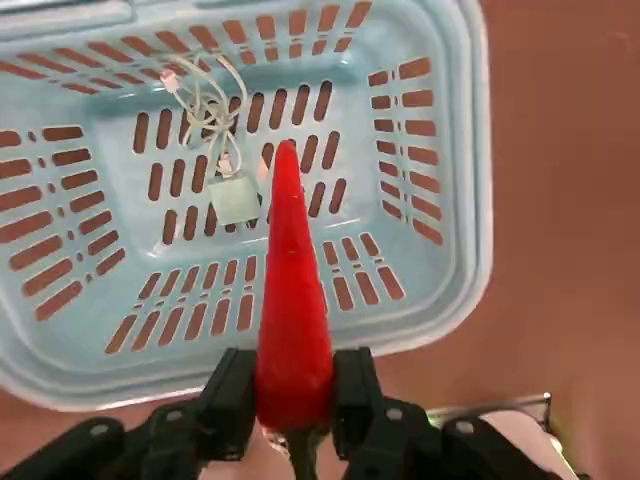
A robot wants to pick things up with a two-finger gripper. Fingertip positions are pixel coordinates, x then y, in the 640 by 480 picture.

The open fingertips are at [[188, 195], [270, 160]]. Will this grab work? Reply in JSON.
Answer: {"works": false, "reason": "blocked"}

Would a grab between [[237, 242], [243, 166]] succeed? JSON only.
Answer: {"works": false, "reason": "blocked"}

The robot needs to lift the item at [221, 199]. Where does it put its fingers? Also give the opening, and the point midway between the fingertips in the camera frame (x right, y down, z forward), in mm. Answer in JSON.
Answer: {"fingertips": [[207, 215], [264, 174]], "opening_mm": 71, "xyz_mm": [-87, -49, 385]}

